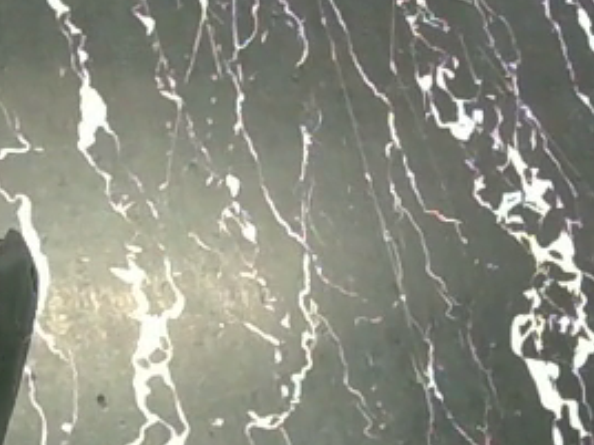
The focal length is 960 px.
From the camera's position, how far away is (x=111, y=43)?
418 millimetres

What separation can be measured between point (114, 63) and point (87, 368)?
5.16 inches

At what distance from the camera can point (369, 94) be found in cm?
46.9

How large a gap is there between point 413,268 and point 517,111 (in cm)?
11.5

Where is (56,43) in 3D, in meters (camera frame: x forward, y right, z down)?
(0.407, -0.102, -0.077)

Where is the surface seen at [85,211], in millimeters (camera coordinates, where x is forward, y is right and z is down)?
(395, -86, -5)

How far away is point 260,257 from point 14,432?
12.3 cm

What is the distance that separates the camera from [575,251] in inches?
19.65

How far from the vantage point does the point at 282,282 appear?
424 millimetres

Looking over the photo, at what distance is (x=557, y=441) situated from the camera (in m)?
0.464

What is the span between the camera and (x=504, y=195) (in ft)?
1.605

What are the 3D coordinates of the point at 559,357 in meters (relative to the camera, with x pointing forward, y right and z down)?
(0.478, 0.131, 0.066)

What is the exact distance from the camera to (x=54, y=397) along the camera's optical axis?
372 mm

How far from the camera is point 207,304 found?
407 millimetres

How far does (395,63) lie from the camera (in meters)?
0.481

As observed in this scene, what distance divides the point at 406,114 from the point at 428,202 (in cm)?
4.6
